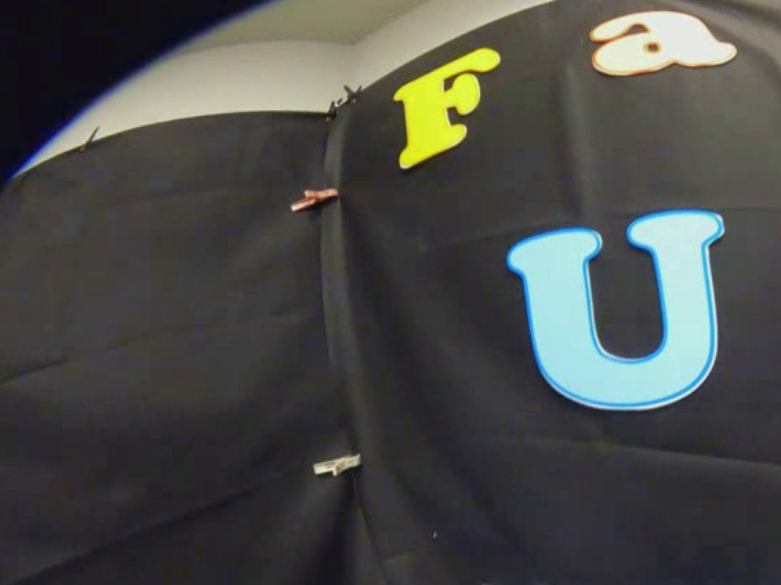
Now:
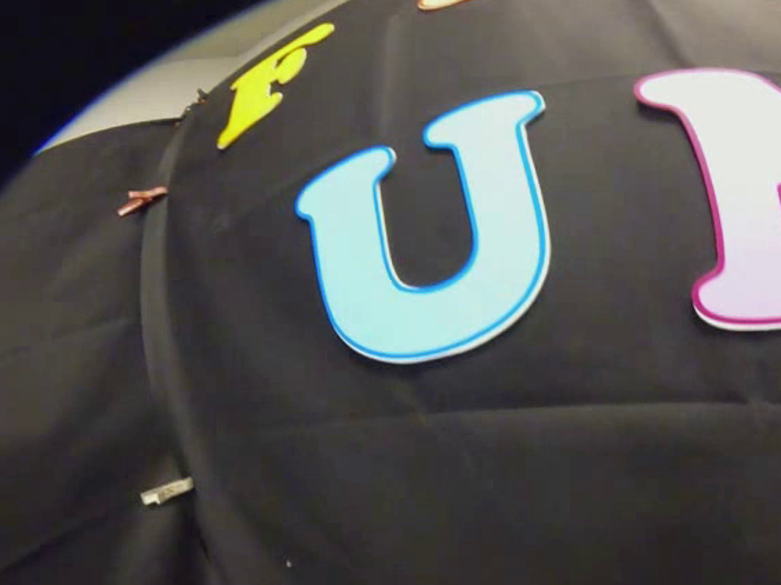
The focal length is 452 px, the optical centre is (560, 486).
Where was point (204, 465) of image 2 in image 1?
[376, 446]
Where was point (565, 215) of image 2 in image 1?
[729, 325]
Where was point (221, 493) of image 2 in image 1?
[387, 471]
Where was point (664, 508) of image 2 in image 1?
[759, 531]
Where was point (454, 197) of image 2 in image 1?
[650, 292]
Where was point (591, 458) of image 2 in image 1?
[718, 493]
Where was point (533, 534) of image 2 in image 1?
[667, 537]
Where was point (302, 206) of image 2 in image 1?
[514, 261]
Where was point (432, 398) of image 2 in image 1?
[612, 433]
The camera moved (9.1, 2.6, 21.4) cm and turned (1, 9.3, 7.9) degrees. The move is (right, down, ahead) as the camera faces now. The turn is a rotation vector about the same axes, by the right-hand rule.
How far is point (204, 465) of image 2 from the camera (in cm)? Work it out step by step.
Match in image 1: (376, 446)
Lens distortion: too large to triangulate
Depth by eye ≈ 62.5 cm
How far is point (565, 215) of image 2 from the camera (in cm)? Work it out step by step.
Match in image 1: (729, 325)
Lens distortion: too large to triangulate
Depth by eye ≈ 32.2 cm
